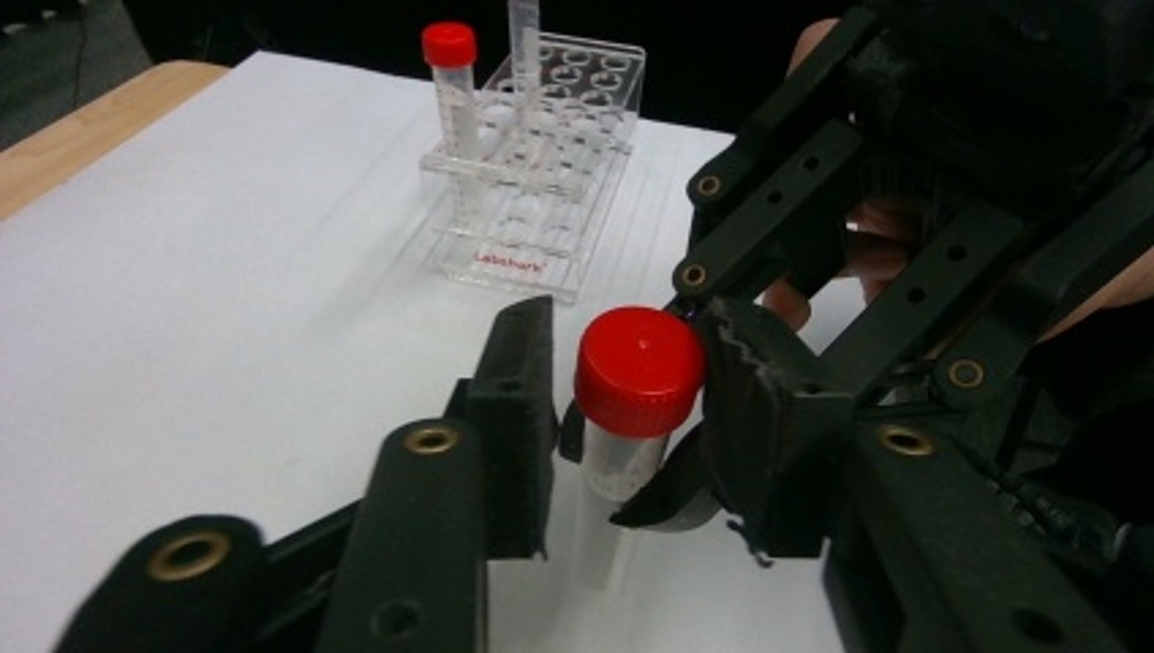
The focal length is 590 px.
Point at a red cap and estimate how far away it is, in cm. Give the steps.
Position in the image: (638, 355)
Edge pixels: (639, 308), (639, 436)
Span in the image = 436 - 308 = 128 px
True span ≈ 2.3 cm
Depth = focal length · true span / span in the image = 590 · 2.3 / 128 = 10.6 cm
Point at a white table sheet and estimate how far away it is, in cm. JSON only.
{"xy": [235, 327], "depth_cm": 29.6}
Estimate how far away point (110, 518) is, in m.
0.229
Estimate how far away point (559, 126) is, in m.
0.315
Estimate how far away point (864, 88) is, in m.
0.125
